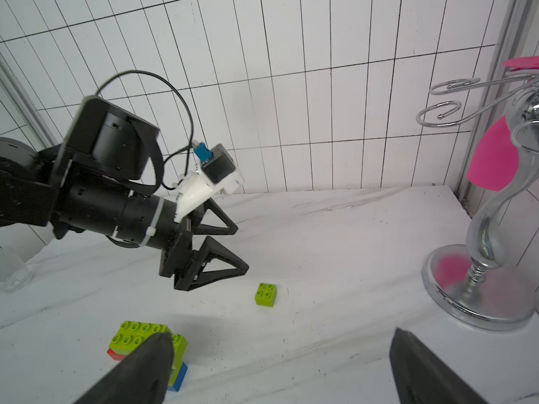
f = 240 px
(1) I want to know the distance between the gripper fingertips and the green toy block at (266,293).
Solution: 0.356 m
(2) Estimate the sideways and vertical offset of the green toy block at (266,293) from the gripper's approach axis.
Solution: left by 0.028 m / down by 0.238 m
